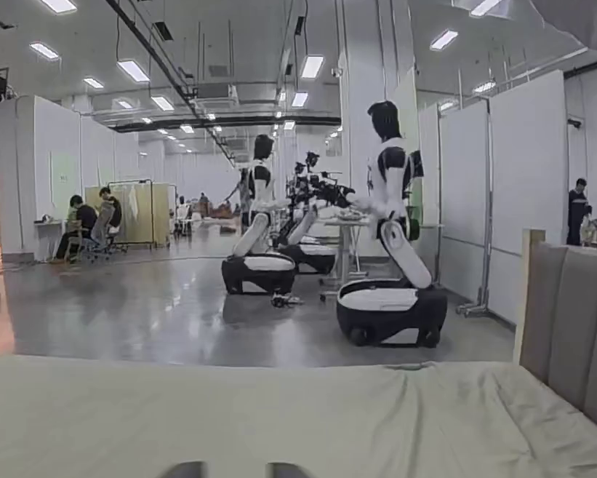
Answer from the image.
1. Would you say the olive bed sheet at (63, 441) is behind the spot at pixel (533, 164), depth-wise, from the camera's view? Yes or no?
No.
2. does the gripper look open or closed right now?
it looks open, with a gap between the two dark tips at the bottom edge.
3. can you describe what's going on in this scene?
it's a big indoor workspace with several black and white robots on wheeled bases standing around a table. a few people are sitting or standing further back near some partitions. in the foreground there's a pale sheet-covered surface with a padded grey-brown panel on the right.
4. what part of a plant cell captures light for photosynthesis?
the chloroplast
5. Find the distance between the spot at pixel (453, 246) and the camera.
About 3.96 meters.
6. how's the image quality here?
it's evenly lit by ceiling lights but a bit soft and smeary, especially in the background.
